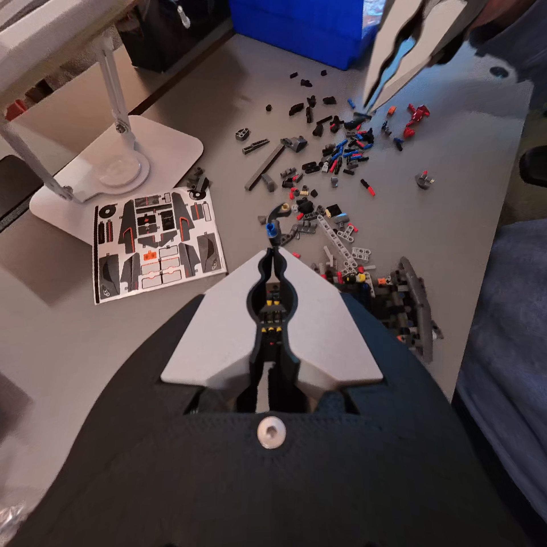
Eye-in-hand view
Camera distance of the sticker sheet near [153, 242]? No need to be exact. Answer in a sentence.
Looking through the camera, the sticker sheet near [153, 242] is about 303 mm away.
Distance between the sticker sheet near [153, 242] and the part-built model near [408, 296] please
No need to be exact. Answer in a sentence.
The distance separating the sticker sheet near [153, 242] and the part-built model near [408, 296] is roughly 323 mm.
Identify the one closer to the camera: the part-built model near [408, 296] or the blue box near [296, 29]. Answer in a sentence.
Looking at the part-built model near [408, 296] and the blue box near [296, 29], the camera sits closer to the part-built model.
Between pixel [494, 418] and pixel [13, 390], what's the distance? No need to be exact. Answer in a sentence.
The direct distance between pixel [494, 418] and pixel [13, 390] works out to 524 mm.
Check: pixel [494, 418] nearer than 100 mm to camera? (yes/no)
no
